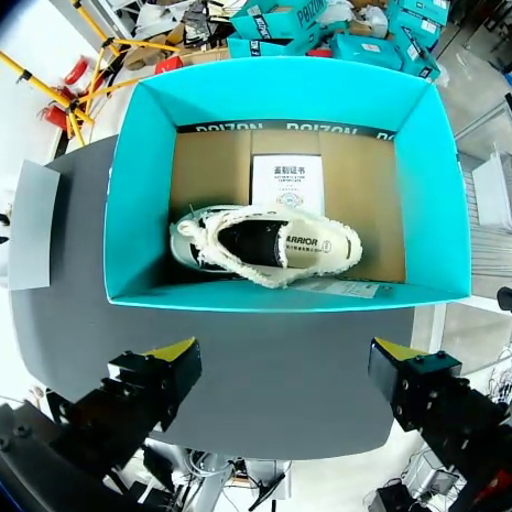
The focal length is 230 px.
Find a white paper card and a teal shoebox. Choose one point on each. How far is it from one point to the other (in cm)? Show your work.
White paper card: at (289, 182), depth ≈ 34.7 cm
Teal shoebox: at (131, 198), depth ≈ 23.4 cm
Offset across the image ≈ 20.2 cm
Depth offset = 34.7 - 23.4 = 11.3 cm
Total distance = √(offset across the image² + depth offset²) = √(20.2² + 11.3²) = 23.1 cm
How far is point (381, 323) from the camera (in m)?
0.352
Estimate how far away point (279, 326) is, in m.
0.350
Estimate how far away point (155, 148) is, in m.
0.273
